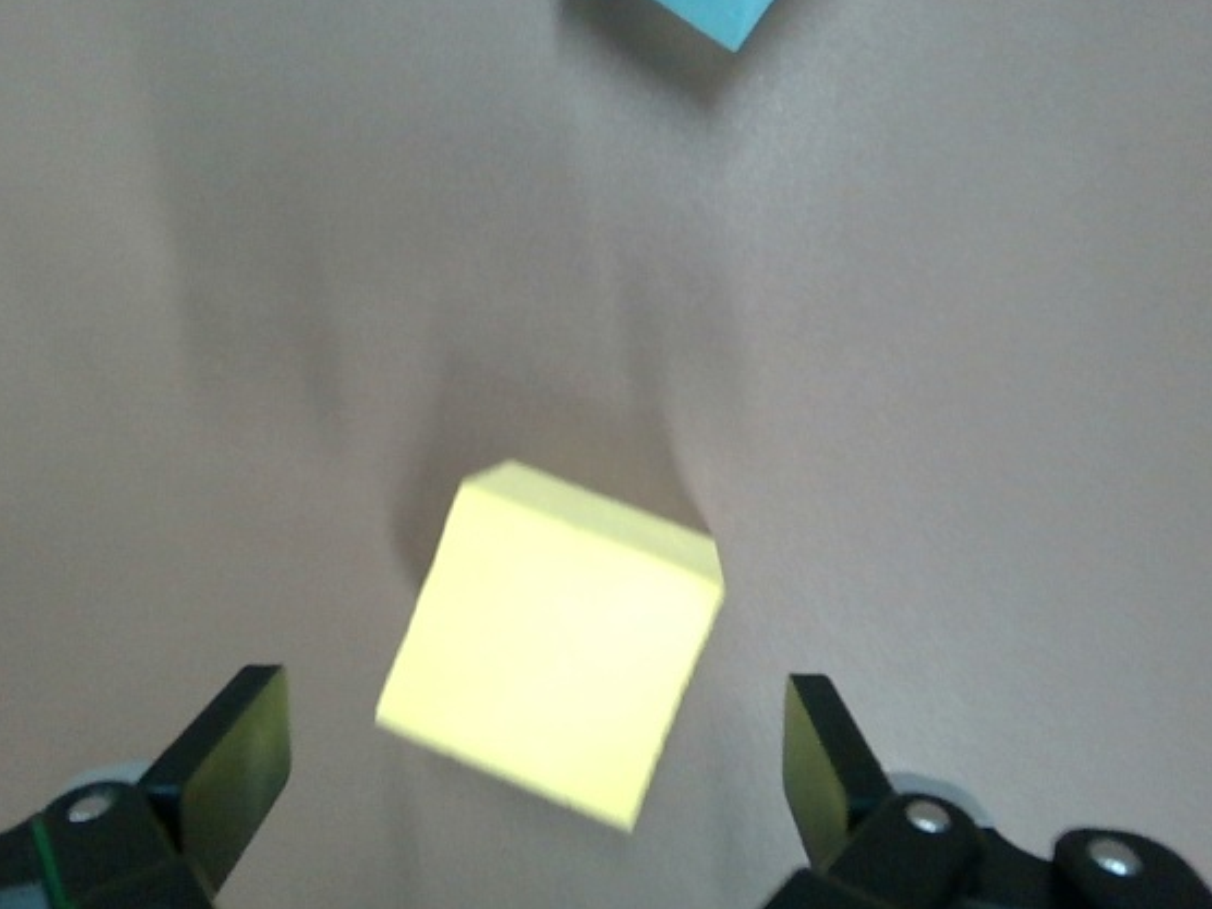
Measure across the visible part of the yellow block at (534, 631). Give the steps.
True size ≈ 6.4 cm
Edge pixels: (422, 588), (682, 689)
Size in pixels = √((682 − 422)² + (689 − 588)²) = 279 px
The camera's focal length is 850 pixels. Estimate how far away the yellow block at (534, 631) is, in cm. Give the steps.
Distance = focal length × true size / size in pixels = 850 × 6.4 / 279 = 19.5 cm
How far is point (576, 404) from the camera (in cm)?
25.0
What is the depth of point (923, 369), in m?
0.242
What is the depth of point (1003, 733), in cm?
24.3
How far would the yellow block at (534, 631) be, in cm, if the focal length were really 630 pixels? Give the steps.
Distance = focal length × true size / size in pixels = 630 × 6.4 / 279 = 14.5 cm
